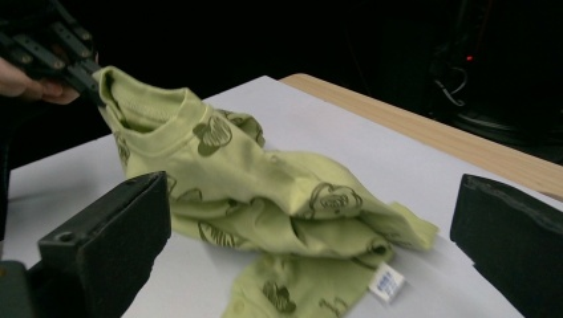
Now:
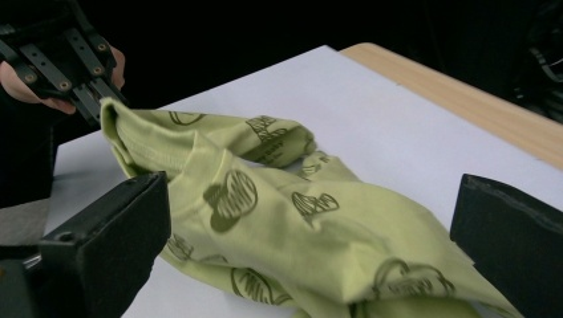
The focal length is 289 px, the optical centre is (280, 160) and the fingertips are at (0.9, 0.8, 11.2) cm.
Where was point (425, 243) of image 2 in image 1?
[344, 178]
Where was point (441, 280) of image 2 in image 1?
[354, 195]
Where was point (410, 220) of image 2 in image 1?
[335, 168]
